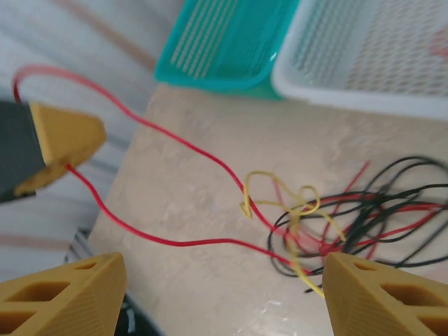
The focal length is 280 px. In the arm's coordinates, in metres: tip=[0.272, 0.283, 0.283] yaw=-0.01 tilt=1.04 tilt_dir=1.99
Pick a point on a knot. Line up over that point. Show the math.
Knot: pixel (295, 213)
Going straight down, the gripper lands at: (374, 284)
Error right in the image ≈ -0.077 m
Error up in the image ≈ 0.088 m
Image right, in the arm's axes = (cos(yaw), sin(yaw)) = (cos(-0.01), sin(-0.01)) = (1.000, -0.010)
Image up, in the arm's axes = (-sin(yaw), cos(yaw)) = (0.010, 1.000)
Move = error right · image right + error up · image up = -0.077 · (1.000, -0.010) + 0.088 · (0.010, 1.000) = (-0.076, 0.089) m
Target = tip + move = (0.272, 0.283) + (-0.076, 0.089) = (0.196, 0.372) m
Length of the move = √((-0.076)² + 0.089²) = 0.117 m
Lined up to begin with (within 0.02 m)? 0.117 ≥ 0.02, so no
